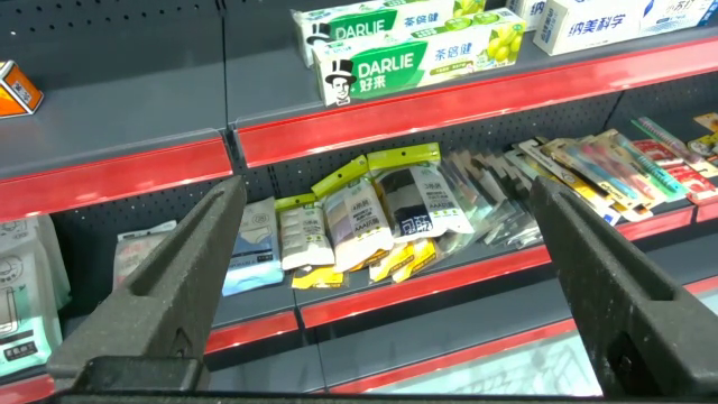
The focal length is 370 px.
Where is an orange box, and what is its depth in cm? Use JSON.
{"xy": [20, 95], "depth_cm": 39.6}
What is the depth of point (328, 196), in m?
0.800
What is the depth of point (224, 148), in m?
0.376
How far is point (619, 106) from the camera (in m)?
0.947
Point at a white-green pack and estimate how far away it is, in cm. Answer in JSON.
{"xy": [365, 18], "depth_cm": 41.7}
